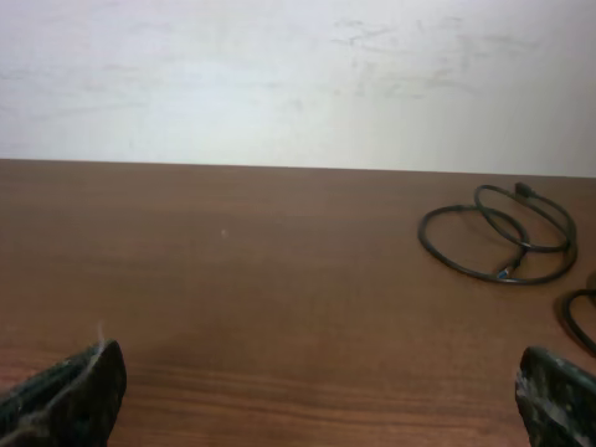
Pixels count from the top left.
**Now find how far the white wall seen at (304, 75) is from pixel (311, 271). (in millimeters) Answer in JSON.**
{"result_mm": 300}

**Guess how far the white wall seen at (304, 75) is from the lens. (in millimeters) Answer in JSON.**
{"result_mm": 562}

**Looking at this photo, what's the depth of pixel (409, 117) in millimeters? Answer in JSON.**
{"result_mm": 571}

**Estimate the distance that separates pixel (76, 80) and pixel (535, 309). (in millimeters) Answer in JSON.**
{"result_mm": 664}

